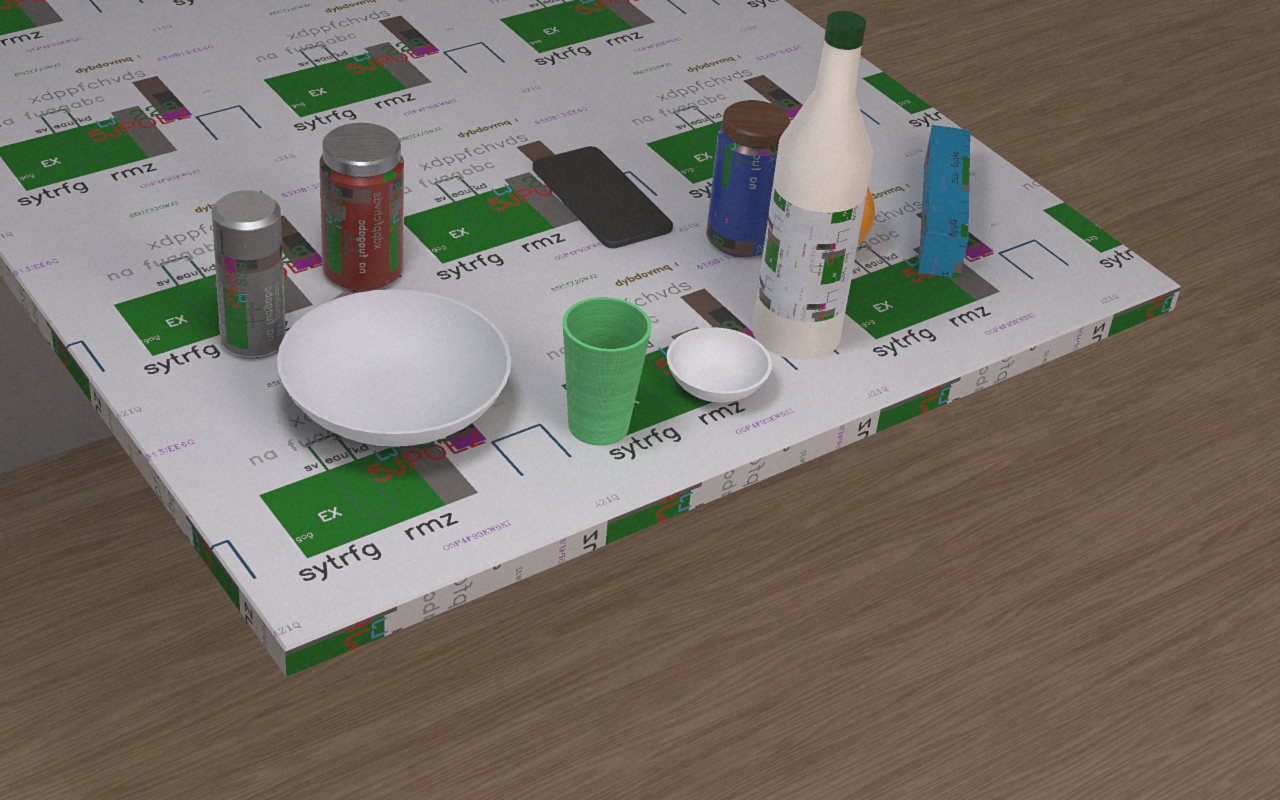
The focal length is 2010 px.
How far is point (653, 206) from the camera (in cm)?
184.4
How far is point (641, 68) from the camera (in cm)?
205.1
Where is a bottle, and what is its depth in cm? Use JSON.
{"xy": [816, 207], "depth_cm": 160.1}
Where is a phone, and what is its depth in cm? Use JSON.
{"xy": [602, 197], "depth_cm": 184.9}
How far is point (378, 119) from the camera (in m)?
1.937
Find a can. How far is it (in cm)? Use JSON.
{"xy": [249, 273], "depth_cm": 158.4}
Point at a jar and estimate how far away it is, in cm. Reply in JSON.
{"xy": [362, 206], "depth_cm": 166.2}
